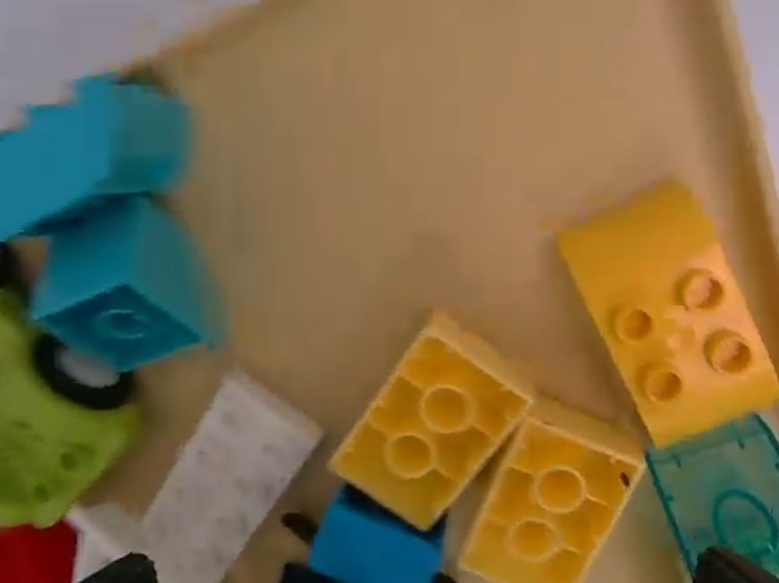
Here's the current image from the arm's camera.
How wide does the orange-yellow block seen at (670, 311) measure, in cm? 3.2
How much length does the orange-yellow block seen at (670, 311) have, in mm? 60
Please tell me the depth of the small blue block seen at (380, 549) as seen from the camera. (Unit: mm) 162
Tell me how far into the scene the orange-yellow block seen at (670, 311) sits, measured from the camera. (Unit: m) 0.143
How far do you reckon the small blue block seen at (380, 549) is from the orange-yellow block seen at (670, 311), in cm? 9.4
